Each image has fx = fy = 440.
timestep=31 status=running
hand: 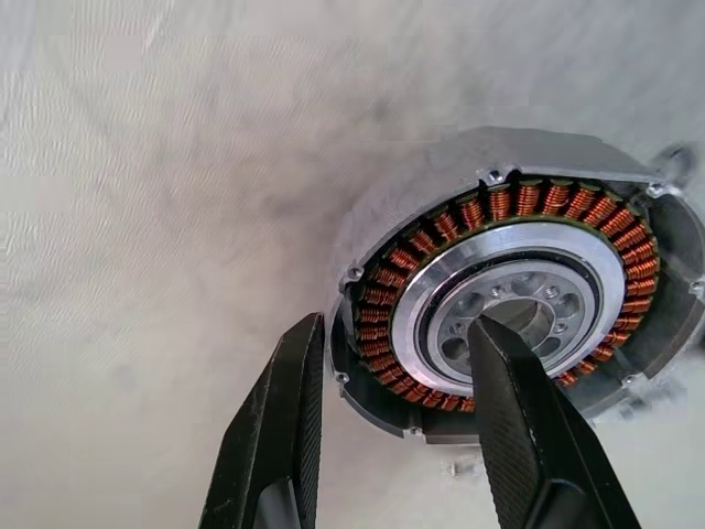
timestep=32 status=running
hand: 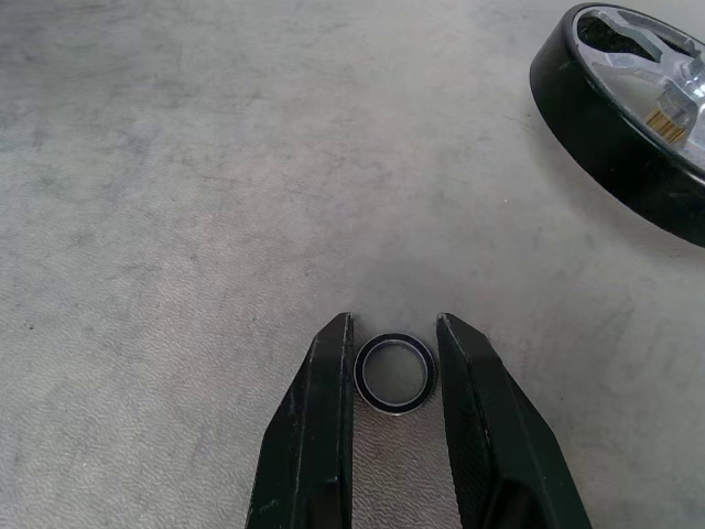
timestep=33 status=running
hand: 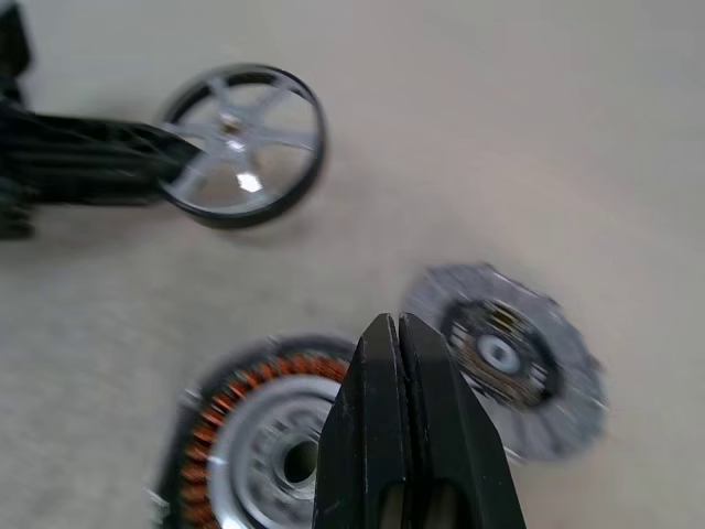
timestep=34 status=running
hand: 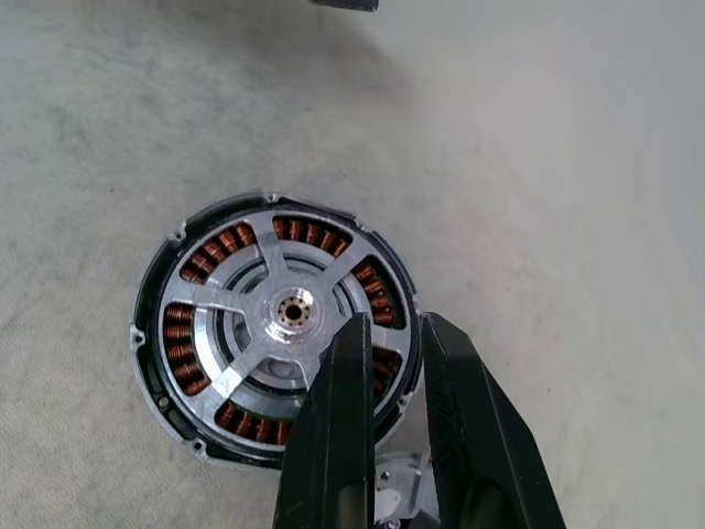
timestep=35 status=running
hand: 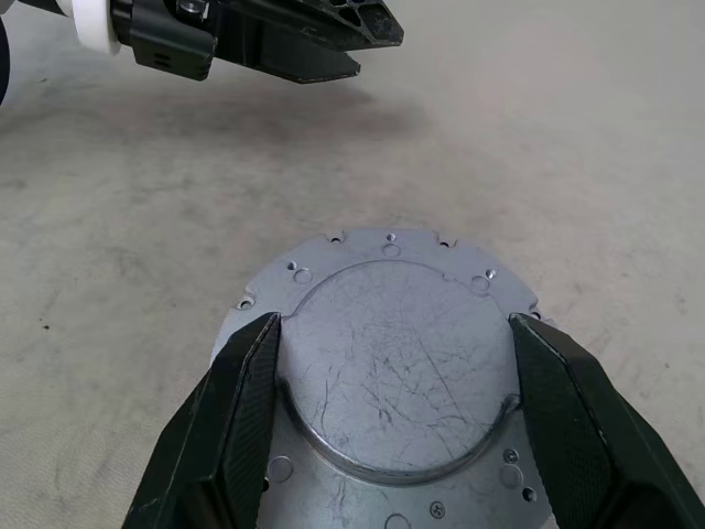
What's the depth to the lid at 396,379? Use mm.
98
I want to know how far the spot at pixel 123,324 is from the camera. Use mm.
130
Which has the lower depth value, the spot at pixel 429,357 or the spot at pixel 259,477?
spot at pixel 259,477
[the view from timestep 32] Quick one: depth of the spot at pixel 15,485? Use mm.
83
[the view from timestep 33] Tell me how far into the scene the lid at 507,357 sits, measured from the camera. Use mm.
177
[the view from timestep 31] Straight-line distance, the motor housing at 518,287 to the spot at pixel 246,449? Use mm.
65
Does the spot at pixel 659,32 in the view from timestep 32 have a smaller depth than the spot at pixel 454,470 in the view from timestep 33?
No.
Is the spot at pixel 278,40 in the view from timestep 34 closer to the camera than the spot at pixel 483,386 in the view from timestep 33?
No.
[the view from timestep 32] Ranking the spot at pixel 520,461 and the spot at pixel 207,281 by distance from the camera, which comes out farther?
spot at pixel 207,281
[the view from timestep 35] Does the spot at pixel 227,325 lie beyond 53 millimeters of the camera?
Yes.
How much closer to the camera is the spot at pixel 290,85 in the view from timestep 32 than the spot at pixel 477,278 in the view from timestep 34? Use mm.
42
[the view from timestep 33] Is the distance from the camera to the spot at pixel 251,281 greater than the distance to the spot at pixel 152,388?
Yes.
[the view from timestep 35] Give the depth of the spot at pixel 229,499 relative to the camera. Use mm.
65
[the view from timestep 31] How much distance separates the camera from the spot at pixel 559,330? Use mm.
104
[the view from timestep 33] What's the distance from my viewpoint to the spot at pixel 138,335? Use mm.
175
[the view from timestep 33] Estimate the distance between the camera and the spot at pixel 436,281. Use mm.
187
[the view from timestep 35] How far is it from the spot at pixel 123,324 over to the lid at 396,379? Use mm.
85
